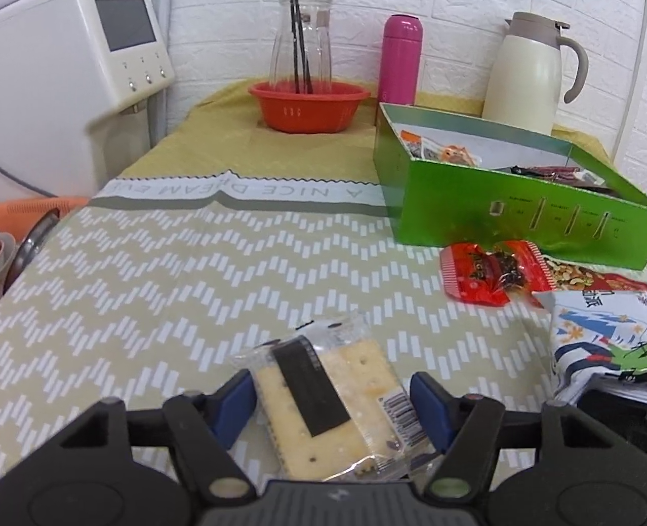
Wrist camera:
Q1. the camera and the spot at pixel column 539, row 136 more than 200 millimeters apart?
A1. yes

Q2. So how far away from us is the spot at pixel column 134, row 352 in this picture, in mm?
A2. 181 millimeters

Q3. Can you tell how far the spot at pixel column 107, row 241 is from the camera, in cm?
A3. 26.8 centimeters

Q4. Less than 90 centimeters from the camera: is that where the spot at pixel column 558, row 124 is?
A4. yes

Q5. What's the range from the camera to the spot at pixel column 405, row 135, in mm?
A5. 333 millimeters

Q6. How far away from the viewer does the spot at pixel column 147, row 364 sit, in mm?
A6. 176 millimeters

